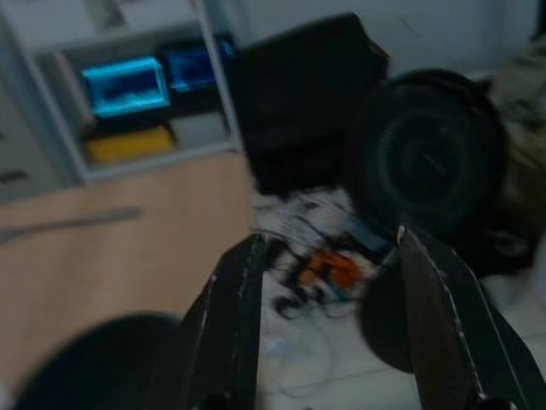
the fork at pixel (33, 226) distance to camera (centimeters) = 58.6
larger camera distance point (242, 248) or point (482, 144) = point (482, 144)
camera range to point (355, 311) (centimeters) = 117.1
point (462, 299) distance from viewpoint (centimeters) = 7.9
